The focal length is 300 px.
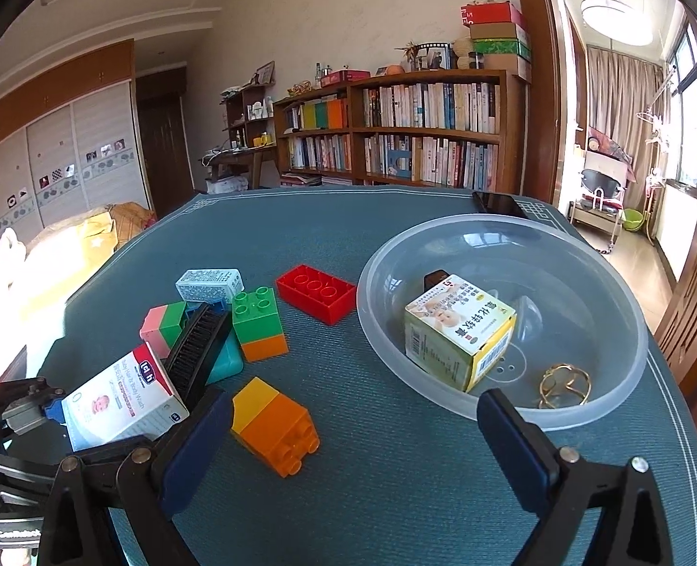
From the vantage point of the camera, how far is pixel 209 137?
3363 millimetres

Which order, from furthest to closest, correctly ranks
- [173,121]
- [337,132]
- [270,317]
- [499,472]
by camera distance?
1. [173,121]
2. [337,132]
3. [270,317]
4. [499,472]

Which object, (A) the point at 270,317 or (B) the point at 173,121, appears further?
(B) the point at 173,121

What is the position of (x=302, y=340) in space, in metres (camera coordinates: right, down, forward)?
(-0.034, 0.042, 0.216)

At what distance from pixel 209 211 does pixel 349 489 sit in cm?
55.1

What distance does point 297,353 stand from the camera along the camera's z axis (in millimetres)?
205

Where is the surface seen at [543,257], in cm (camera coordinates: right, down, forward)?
(18.6, -2.8, 24.0)

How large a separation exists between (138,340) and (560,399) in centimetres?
33.9

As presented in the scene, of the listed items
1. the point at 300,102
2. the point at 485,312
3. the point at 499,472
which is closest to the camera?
the point at 499,472

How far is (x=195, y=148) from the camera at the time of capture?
3.929 metres

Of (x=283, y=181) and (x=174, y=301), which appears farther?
(x=283, y=181)

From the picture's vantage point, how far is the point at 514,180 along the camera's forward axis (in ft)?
3.339

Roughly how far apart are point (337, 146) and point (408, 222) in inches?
56.21

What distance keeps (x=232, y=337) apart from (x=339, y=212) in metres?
0.288

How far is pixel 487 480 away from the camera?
112mm

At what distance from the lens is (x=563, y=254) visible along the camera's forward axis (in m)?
0.225

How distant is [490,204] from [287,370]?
39.7 cm

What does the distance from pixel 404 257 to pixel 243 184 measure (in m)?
2.933

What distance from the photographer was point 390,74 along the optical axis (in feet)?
3.656

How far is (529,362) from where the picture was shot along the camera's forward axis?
0.167 m

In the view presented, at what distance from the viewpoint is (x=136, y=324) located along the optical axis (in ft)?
0.806

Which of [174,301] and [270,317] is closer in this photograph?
[270,317]

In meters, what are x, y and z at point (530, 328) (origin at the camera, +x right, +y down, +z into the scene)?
(0.135, 0.031, 0.190)
